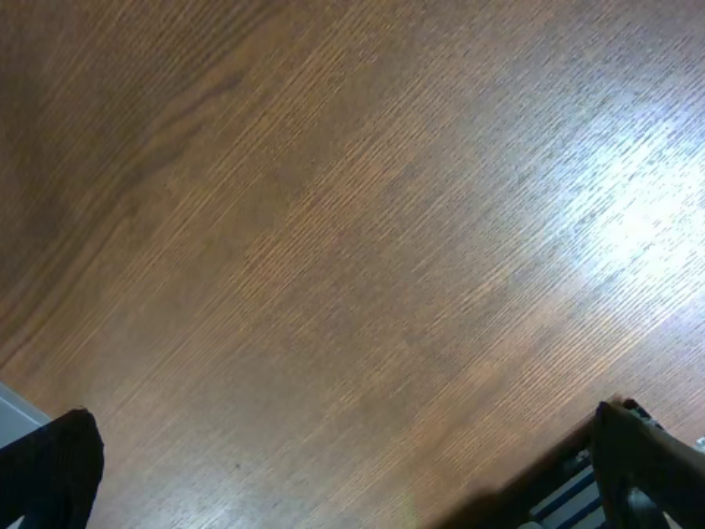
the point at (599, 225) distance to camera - 288 mm
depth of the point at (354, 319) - 301 mm
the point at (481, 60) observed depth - 257 mm
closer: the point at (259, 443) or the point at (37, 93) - The point at (37, 93)
